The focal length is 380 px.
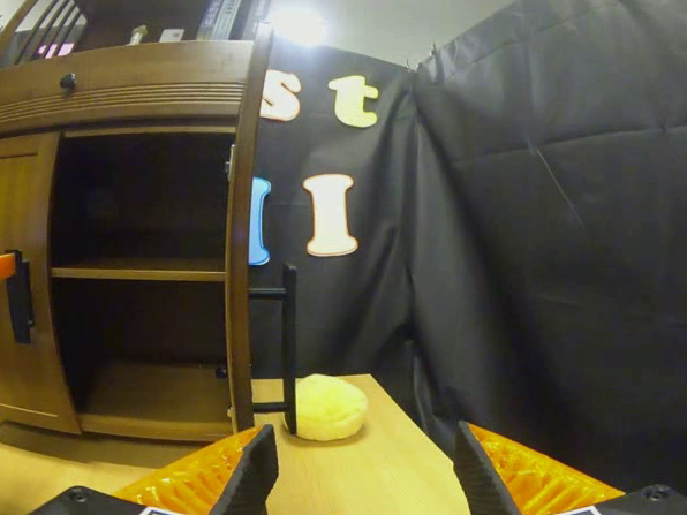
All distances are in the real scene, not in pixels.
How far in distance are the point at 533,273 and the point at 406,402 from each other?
2.106 ft

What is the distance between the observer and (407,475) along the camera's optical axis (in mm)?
486

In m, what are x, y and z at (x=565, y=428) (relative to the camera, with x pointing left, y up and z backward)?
(-0.439, -0.383, -0.568)

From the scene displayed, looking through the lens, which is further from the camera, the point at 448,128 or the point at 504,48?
the point at 448,128

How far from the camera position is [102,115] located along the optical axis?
0.368m

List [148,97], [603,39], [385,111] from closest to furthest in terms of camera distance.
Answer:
[148,97] < [603,39] < [385,111]

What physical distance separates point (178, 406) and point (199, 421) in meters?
0.072

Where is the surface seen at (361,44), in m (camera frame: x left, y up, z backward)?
(-0.062, 1.082, -1.401)

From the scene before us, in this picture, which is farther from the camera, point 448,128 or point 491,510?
point 448,128

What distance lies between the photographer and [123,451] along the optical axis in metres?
0.481

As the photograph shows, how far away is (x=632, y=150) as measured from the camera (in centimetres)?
46.8

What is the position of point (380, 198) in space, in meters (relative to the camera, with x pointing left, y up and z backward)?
(-0.133, 0.241, -1.311)

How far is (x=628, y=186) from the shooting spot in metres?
0.482

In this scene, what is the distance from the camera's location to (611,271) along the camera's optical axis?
522 millimetres

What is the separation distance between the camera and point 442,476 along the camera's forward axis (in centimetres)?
47.5

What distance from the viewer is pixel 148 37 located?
23.95 inches

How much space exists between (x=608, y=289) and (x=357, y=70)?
4.374 feet

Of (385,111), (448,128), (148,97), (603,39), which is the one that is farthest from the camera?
(385,111)

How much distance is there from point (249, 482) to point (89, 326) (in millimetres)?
833

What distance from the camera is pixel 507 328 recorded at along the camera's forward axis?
31.55 inches

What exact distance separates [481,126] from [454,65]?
383 millimetres

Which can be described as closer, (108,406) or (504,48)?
(108,406)

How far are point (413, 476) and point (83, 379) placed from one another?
652 mm
